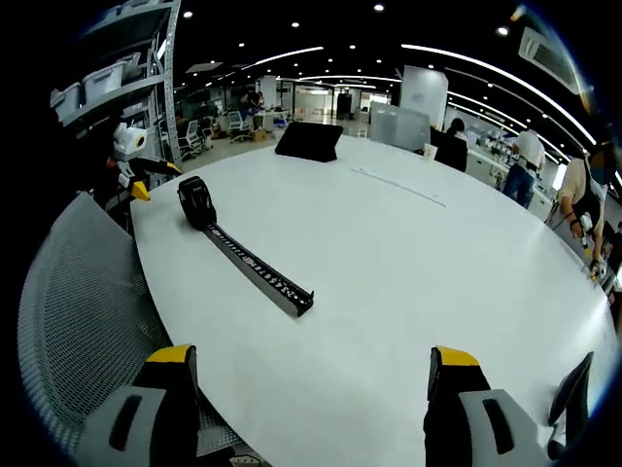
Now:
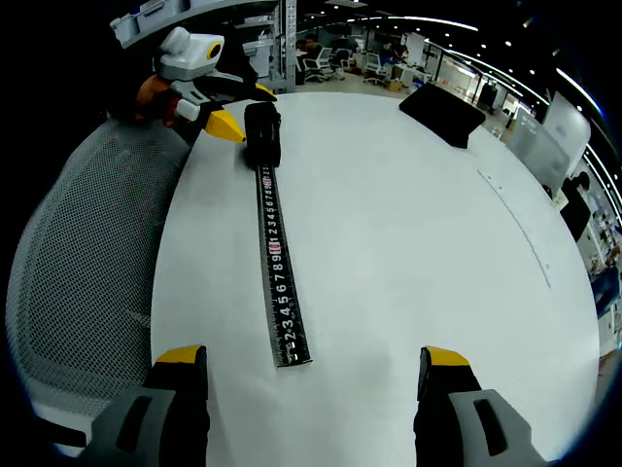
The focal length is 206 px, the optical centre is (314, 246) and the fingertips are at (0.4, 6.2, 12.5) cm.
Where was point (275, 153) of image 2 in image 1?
[212, 215]
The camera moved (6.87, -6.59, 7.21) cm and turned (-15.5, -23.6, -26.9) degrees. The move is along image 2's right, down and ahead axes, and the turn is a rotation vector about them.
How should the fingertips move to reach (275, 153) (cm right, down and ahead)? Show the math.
In image 1: (212, 215)
Lens distortion: too large to triangulate
Depth: about 25.0 cm
Right of the camera: about -5.2 cm
Down from the camera: about -12.4 cm
Offset = (right, down, depth) - fingertips = (-5.2, -12.4, 25.0) - (0.4, 6.2, 12.5) = (-5.6, -18.6, 12.5) cm
If I closed now, would that point be between the fingertips? no
